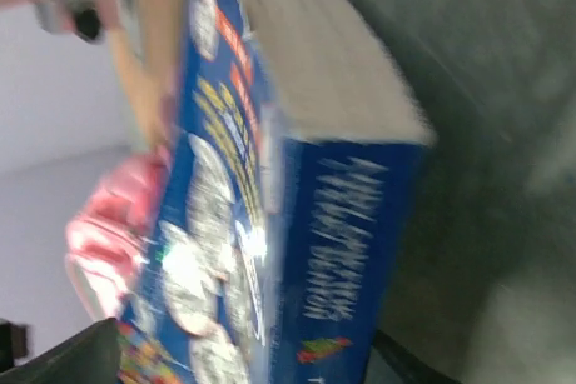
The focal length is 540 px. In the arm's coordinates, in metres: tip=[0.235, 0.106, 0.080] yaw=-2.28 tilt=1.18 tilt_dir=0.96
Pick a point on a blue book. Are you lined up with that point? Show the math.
Blue book: at (302, 134)
Spot straight below the gripper: (450, 252)
Error right in the picture ~ 0.004 m
Error up in the picture ~ 0.069 m
Picture right, in the arm's axes = (cos(yaw), sin(yaw)) = (cos(-2.28), sin(-2.28)) = (-0.651, -0.759)
Picture up, in the arm's axes = (-sin(yaw), cos(yaw)) = (0.759, -0.651)
Move = error right * picture right + error up * picture up = 0.004 * (-0.651, -0.759) + 0.069 * (0.759, -0.651) = (0.050, -0.048) m
Goal = tip + move = (0.235, 0.106) + (0.050, -0.048) = (0.285, 0.058) m
Length of the move = sqrt(0.050**2 + (-0.048)**2) = 0.069 m
Lined up (within 0.02 m)? 0.069 >= 0.02, so no
